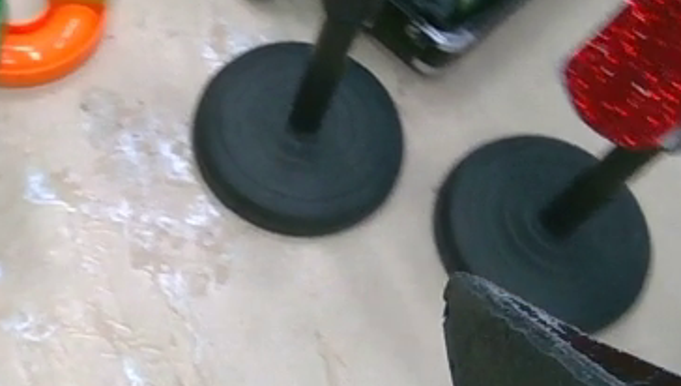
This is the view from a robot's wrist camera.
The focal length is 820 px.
The point at <120, 341> is how far from the point at <290, 2>? (Unit: centimetres) Leave out the unit. 21.9
Please estimate how far the point at <277, 29> lies from the point at <66, 34>. (Unit: centimetres) Leave out the unit. 11.8
From this vantage point, how far off is the point at <481, 360>? (Unit: centimetres) Leave out the unit. 13.0
In three-dimensional space, how far apart are the point at <300, 34> and the point at <481, 360>? (Unit: centimetres) Leave out the unit. 35.1
Which object lies further away from the lens, the point at <262, 163> or the point at <290, 2>? point at <290, 2>
closer to camera: the point at <120, 341> or the point at <277, 29>? point at <120, 341>
Compute the depth of the point at <300, 34> in camera coordinates. (Unit: centimetres) Leave out the unit. 45.9
